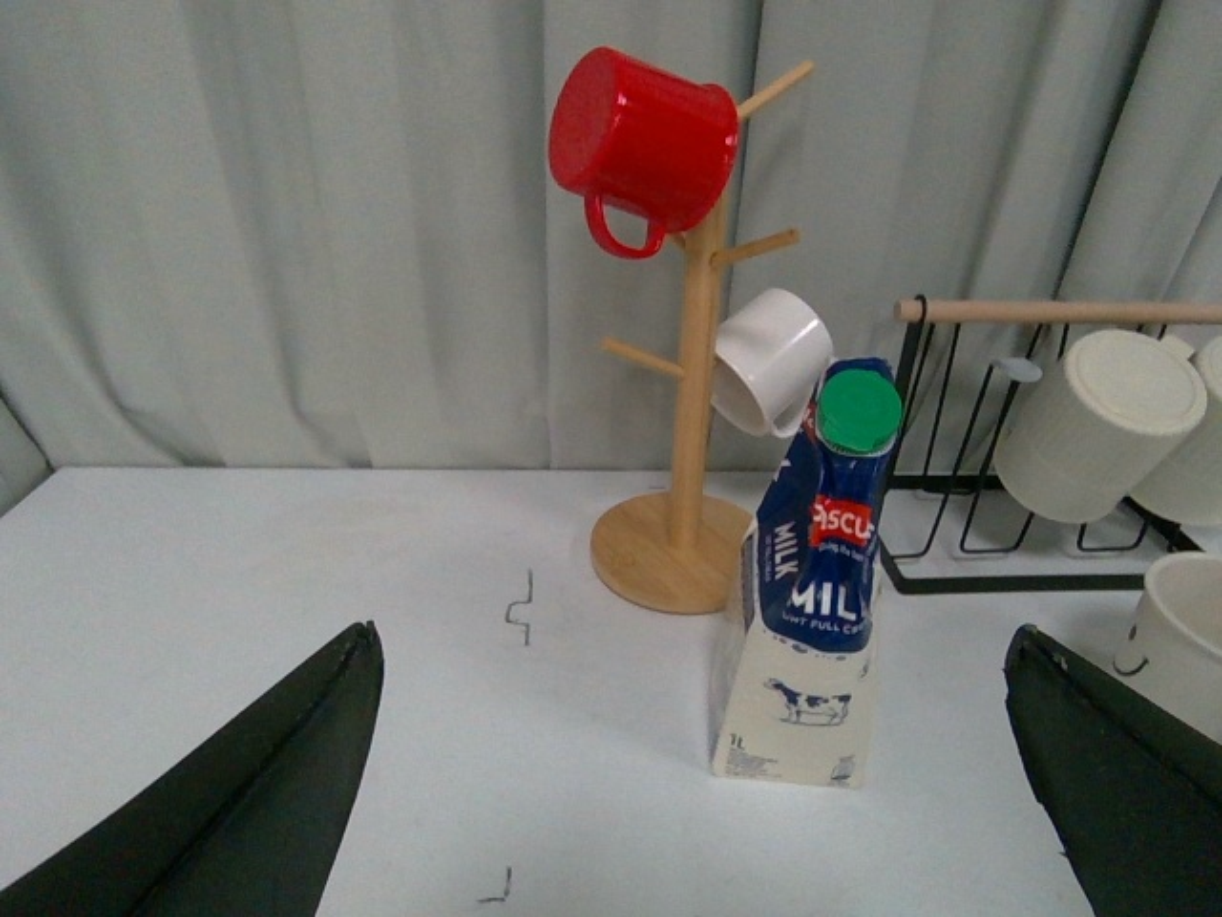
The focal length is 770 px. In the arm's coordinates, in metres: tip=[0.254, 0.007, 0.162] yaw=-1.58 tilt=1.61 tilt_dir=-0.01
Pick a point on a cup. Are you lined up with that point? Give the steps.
Cup: at (642, 138)
Where the gripper would land if lowered vertically: below the image
Error right in the image ≈ 0.004 m
Error up in the image ≈ 0.283 m
Image right, in the arm's axes = (cos(yaw), sin(yaw)) = (cos(-1.58), sin(-1.58)) = (-0.009, -1.000)
Image up, in the arm's axes = (-sin(yaw), cos(yaw)) = (1.000, -0.009)
Move = error right × image right + error up × image up = 0.004 × (-0.009, -1.000) + 0.283 × (1.000, -0.009) = (0.283, -0.007) m
Goal = tip + move = (0.254, 0.007) + (0.283, -0.007) = (0.537, 0.000) m
Distance to move = √(0.283² + (-0.007)²) = 0.283 m
Lined up (within 0.02 m)? 0.283 ≥ 0.02, so no
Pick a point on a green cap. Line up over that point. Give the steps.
Green cap: at (860, 402)
Where the gripper would land if lowered vertically: below the image
Error right in the image ≈ 0.082 m
Error up in the image ≈ 0.173 m
Image right, in the arm's axes = (cos(yaw), sin(yaw)) = (cos(-1.58), sin(-1.58)) = (-0.009, -1.000)
Image up, in the arm's axes = (-sin(yaw), cos(yaw)) = (1.000, -0.009)
Move = error right × image right + error up × image up = 0.082 × (-0.009, -1.000) + 0.173 × (1.000, -0.009) = (0.172, -0.084) m
Goal = tip + move = (0.254, 0.007) + (0.172, -0.084) = (0.426, -0.077) m
Distance to move = √(0.172² + (-0.084)²) = 0.191 m
Already lined up (within 0.02 m)? 0.191 ≥ 0.02, so no
